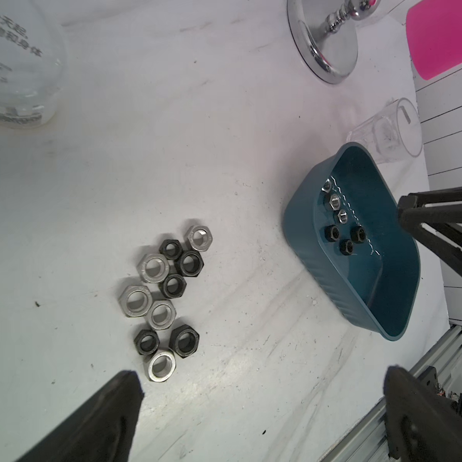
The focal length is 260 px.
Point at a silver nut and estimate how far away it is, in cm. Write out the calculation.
Location: (135, 308)
Edge pixels: (119, 301), (151, 301)
Span in the image = 151 − 119 = 32 px
Real span ≈ 2.5 cm
Depth = focal length × real span ÷ span in the image = 260 × 2.5 ÷ 32 = 20.3 cm
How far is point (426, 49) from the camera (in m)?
0.300
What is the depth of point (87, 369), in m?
0.199
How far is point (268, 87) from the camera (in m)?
0.339
